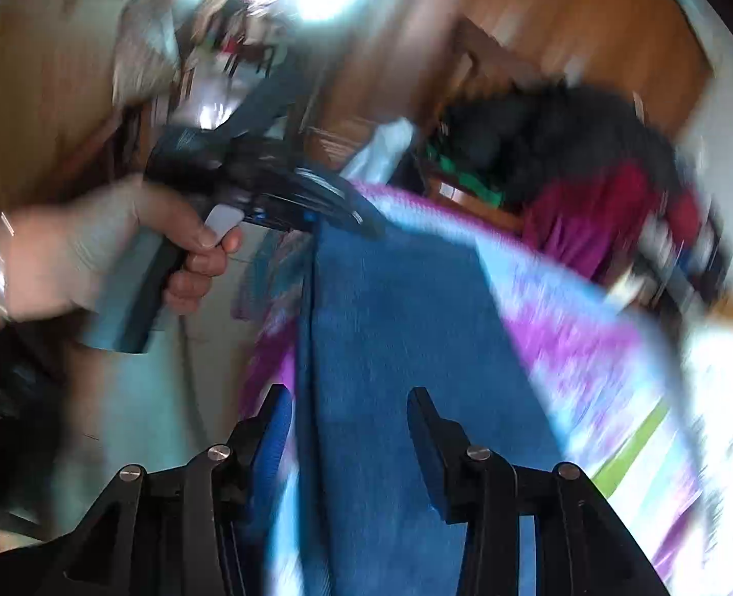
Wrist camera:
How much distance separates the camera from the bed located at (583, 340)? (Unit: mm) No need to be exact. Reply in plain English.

Roughly 396 mm from the viewpoint.

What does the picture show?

A blurry, tilted indoor view of a person's hand using a handheld gripper on a dark blue cloth laid over colorful fabric.

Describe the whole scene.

A hand at the left holds a dark handheld gripper that is touching or grasping a dark blue cloth. The cloth lies on a surface covered with colorful purple, white and blue fabric, with a pile of dark and magenta clothes behind it. Two black gripper jaws show at the bottom, and the view is tilted and blurry.

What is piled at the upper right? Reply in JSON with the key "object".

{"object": "clothes"}

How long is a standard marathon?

About 42.2 kilometres

